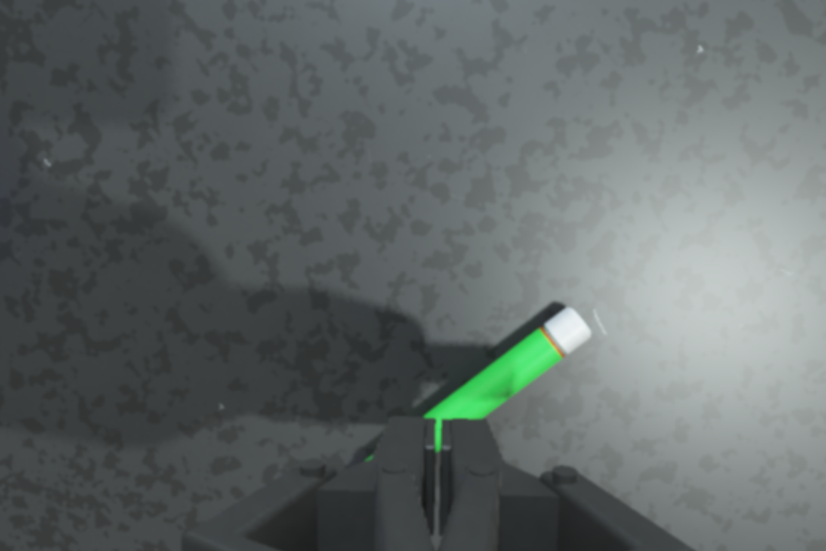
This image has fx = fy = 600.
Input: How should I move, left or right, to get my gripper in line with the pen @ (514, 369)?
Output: Right, that's it.
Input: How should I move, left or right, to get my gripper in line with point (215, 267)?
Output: Left, that's it.
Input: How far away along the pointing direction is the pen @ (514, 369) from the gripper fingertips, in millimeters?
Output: The pen @ (514, 369) is 27 mm ahead.
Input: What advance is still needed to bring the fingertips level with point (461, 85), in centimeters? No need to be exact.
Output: Around 4 cm to go.
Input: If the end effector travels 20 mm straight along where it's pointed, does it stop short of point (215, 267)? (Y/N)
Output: Y
